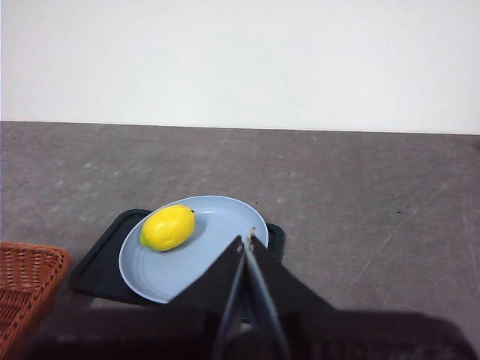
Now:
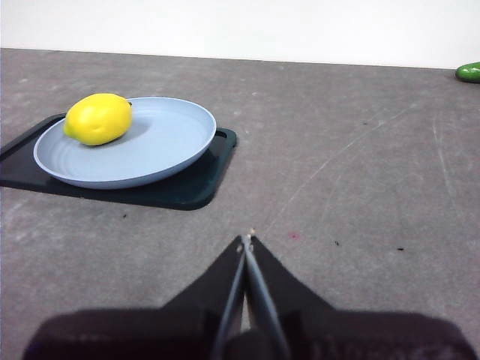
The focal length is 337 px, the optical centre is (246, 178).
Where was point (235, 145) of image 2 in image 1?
[283, 243]
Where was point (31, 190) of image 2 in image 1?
[119, 299]
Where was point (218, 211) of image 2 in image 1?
hidden
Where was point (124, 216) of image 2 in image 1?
hidden
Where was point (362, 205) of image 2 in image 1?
hidden
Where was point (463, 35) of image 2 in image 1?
out of view
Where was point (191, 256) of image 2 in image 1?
out of view
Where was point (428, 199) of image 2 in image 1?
[462, 307]
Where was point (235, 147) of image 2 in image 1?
[283, 245]
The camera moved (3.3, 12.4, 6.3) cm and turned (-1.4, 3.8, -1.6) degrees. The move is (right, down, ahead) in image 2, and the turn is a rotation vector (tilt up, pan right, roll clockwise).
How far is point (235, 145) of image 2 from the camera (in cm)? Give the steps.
Match in image 1: (283, 243)
Lens distortion: small
Without the rotation = (283, 243) rotated by (1.4, -3.8, 1.6) degrees = (259, 235)
Shift in y = 235 − 145 = 90 px
Pixels from centre = 235 − 178 = 57 px
Depth = (focal length × move down − pixels from centre × move ahead) ÷ shift = (337 × 12.4 − 57 × 6.3) ÷ 90 = (4178.8 − 359.1) ÷ 90 = 3819.7 ÷ 90 = 42.4 cm
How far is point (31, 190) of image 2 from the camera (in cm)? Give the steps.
Match in image 1: (119, 299)
Lens distortion: small
Without the rotation = (119, 299) rotated by (1.4, -3.8, 1.6) degrees = (91, 289)
Shift in y = 289 − 190 = 99 px
Pixels from centre = 289 − 178 = 111 px
Depth = (focal length × move down − pixels from centre × move ahead) ÷ shift = (337 × 12.4 − 111 × 6.3) ÷ 99 = (4178.8 − 699.3) ÷ 99 = 3479.5 ÷ 99 = 35.1 cm
